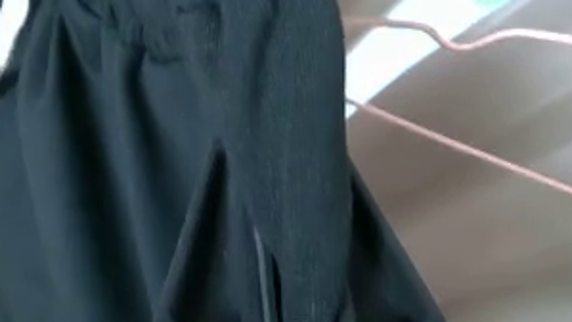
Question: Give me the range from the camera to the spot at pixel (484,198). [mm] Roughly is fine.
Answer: 737 mm

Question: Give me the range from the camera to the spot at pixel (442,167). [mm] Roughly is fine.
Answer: 791 mm

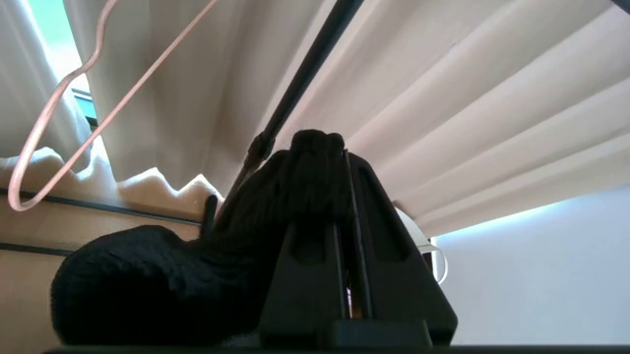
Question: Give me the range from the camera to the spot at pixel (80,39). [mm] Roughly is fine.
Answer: 599 mm

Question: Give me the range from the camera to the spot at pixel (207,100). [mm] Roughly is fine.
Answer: 758 mm

